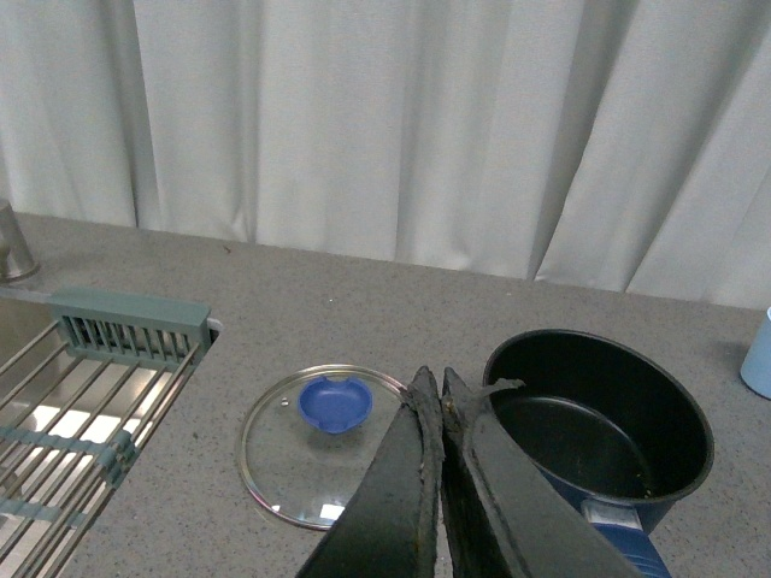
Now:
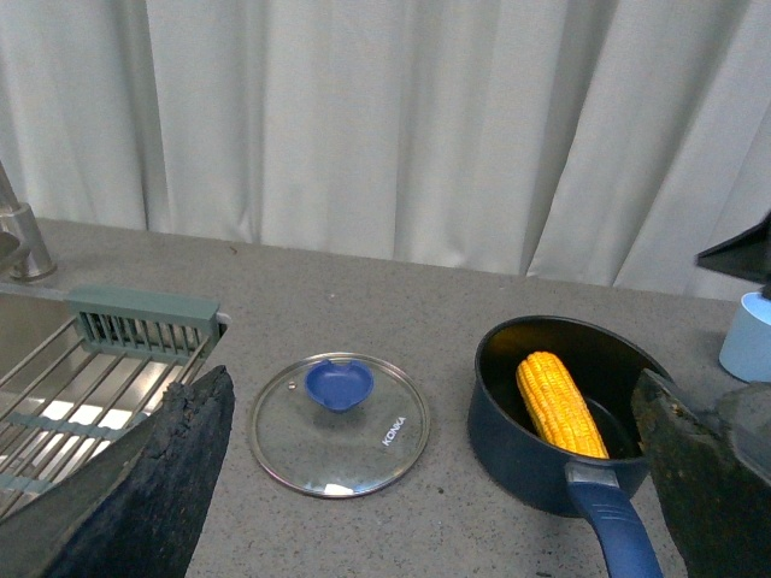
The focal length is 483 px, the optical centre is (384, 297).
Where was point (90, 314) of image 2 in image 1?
[74, 319]
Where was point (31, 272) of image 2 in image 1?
[12, 273]
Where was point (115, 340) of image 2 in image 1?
[100, 345]
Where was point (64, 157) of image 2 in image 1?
[48, 149]
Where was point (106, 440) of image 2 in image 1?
[88, 454]
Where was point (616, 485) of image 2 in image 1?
[639, 528]
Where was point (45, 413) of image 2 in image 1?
[25, 423]
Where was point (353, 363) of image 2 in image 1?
[351, 379]
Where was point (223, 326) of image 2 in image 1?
[214, 333]
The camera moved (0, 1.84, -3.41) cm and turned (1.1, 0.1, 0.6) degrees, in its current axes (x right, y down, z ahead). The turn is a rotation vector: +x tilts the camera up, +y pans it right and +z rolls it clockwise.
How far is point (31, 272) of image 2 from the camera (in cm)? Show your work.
Match in image 1: (12, 273)
Lens distortion: small
Corrected for the turn = (12, 273) rotated by (-1.1, -0.1, -0.6) degrees = (11, 286)
Shift in x = 11 - 31 = -20 px
Pixels from centre = 11 - 384 = -373 px
Depth = (focal length * move right - pixels from centre * move ahead) / shift = (483 * 0 - (-373) * (-3.41)) / (-20) = (0 - 1271.93) / (-20) = -1271.93 / (-20) = 63.6 cm
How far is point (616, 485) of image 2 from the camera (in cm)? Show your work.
Match in image 1: (639, 528)
Lens distortion: small
Corrected for the turn = (639, 528) rotated by (-1.1, -0.1, -0.6) degrees = (643, 537)
Shift in y = 537 - 485 = 52 px
Pixels from centre = 537 - 297 = 240 px
Depth = (focal length * move down - pixels from centre * move ahead) / shift = (483 * 1.84 - 240 * (-3.41)) / 52 = (888.72 - (-818.4)) / 52 = 1707.12 / 52 = 32.8 cm
